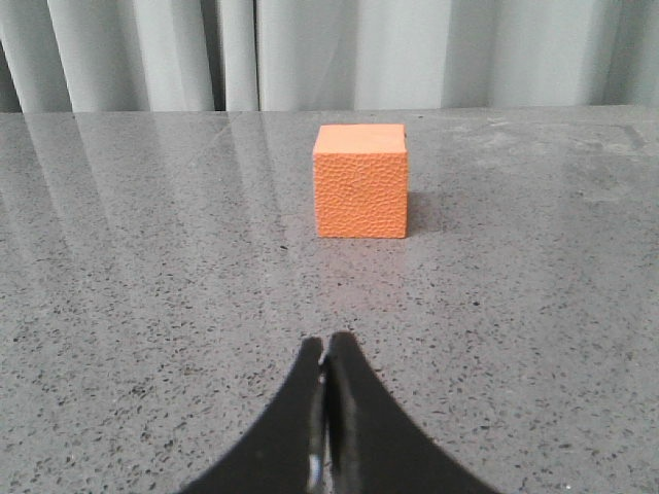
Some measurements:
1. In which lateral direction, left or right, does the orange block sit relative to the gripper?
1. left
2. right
2
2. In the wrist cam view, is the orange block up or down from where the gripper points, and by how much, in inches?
up 0.2 inches
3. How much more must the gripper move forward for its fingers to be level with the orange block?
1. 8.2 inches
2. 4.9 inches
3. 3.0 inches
1
